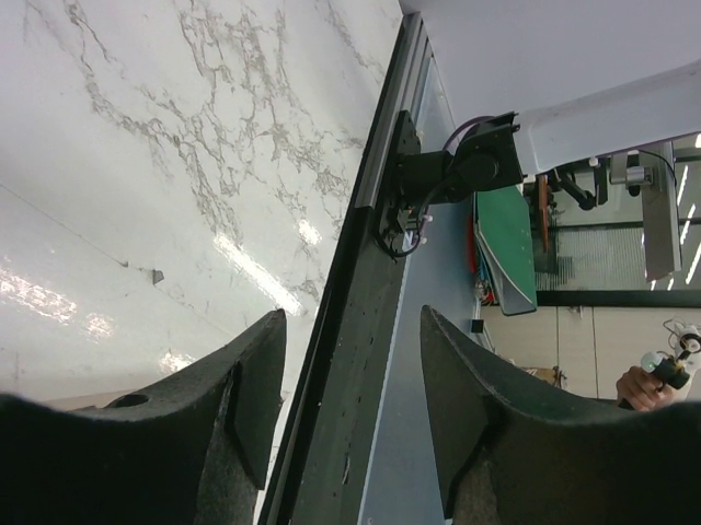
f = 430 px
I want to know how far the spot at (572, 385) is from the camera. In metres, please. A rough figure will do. About 3.60 m.
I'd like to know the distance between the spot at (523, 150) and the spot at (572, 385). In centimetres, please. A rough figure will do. Straight line: 376 cm.
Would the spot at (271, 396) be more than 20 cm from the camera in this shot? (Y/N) N
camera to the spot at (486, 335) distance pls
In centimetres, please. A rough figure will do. About 94 cm from the camera.
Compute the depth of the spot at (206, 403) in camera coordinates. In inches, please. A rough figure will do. Roughly 3 in from the viewpoint.
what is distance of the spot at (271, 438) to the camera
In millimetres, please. Depth: 120 mm.
